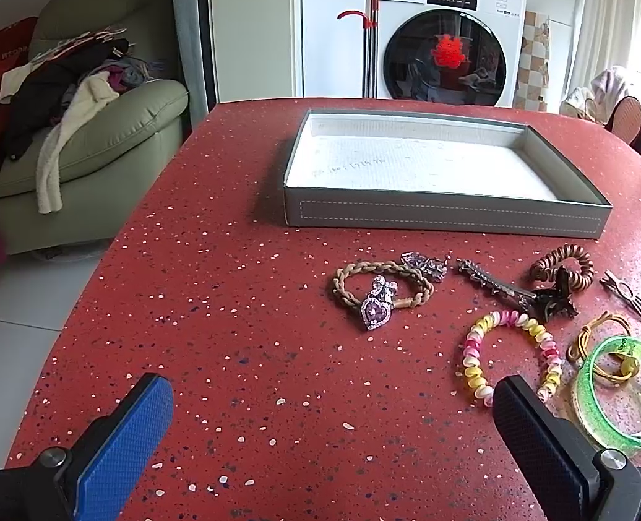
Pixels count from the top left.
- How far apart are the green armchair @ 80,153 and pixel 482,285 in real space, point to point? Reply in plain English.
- Looks like 105.2 cm.
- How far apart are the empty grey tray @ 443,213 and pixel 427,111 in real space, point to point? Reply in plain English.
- Looks like 35.8 cm.
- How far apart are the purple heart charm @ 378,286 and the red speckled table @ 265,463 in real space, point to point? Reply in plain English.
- Looks like 12.1 cm.
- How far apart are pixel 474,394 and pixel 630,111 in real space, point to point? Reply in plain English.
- Looks like 114.1 cm.
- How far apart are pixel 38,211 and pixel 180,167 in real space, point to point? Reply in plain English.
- Looks like 89.6 cm.
